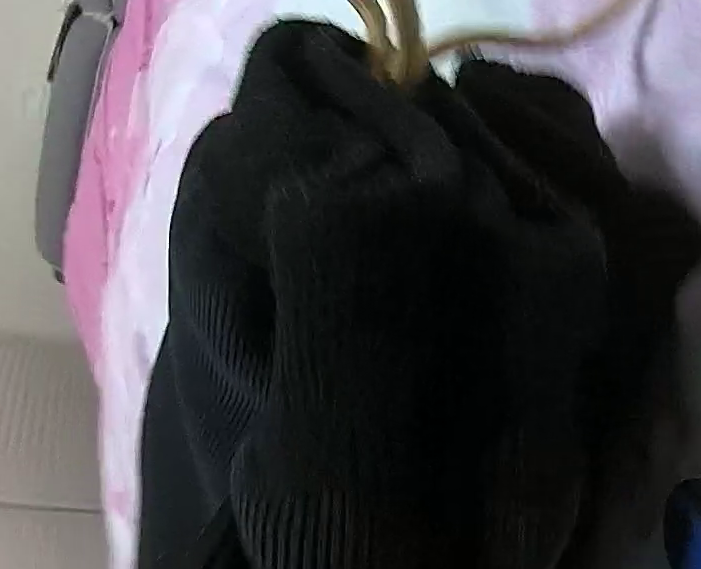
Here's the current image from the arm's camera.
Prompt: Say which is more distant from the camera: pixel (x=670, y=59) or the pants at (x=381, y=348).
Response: pixel (x=670, y=59)

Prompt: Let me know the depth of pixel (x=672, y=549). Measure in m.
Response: 0.093 m

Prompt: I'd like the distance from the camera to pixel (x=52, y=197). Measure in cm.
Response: 199.7 cm

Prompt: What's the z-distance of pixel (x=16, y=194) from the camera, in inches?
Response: 85.6 in

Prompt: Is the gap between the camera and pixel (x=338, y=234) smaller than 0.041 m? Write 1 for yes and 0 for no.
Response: 0

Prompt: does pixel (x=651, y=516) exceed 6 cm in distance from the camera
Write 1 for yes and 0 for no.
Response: 1

